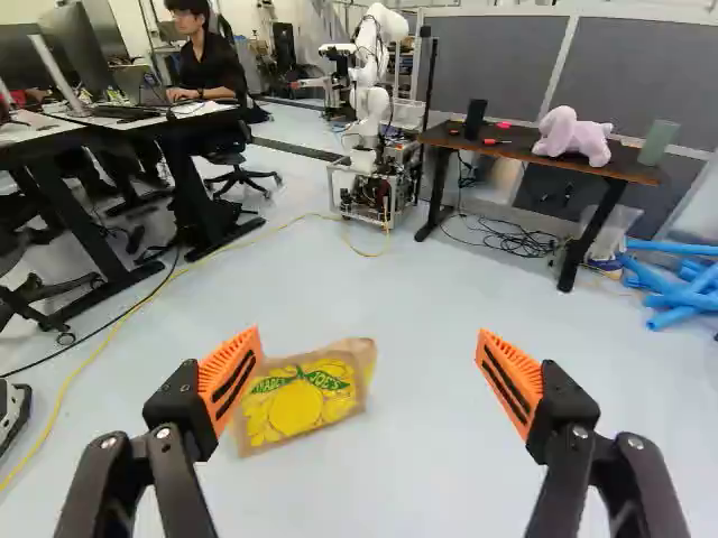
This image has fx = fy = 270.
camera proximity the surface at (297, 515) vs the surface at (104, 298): The surface at (297, 515)
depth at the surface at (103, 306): 1.35 m
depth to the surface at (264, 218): 2.03 m
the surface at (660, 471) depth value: 0.09 m
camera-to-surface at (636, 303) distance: 1.36 m
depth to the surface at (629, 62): 1.24 m
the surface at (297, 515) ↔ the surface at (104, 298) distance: 1.46 m
